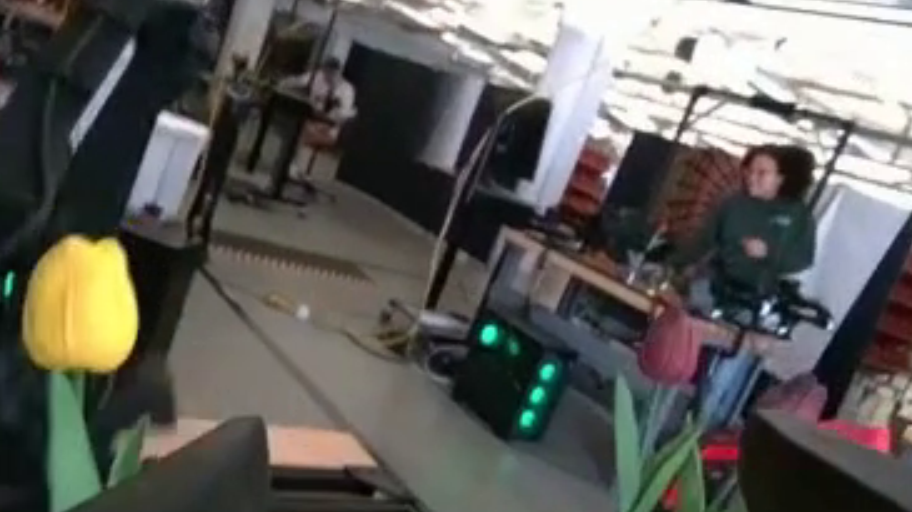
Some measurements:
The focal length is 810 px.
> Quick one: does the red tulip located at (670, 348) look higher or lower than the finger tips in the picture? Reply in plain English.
The red tulip located at (670, 348) is higher in the picture.
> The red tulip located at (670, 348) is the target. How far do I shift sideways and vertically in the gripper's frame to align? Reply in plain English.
To center the red tulip located at (670, 348) on the tool axis, the gripper moves 14.0 cm to the right and 13.1 cm down.
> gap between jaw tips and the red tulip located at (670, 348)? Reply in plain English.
The red tulip located at (670, 348) lies roughly 39.3 cm from the fingertips.
